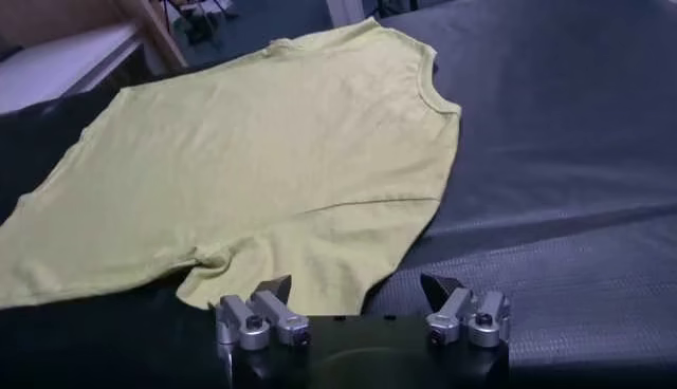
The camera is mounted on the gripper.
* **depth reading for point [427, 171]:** 32.4 centimetres
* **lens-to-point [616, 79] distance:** 34.0 centimetres
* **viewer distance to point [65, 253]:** 38.7 centimetres
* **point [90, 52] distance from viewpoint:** 108.2 centimetres
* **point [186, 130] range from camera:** 49.8 centimetres
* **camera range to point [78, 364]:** 28.6 centimetres
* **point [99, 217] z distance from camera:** 41.5 centimetres
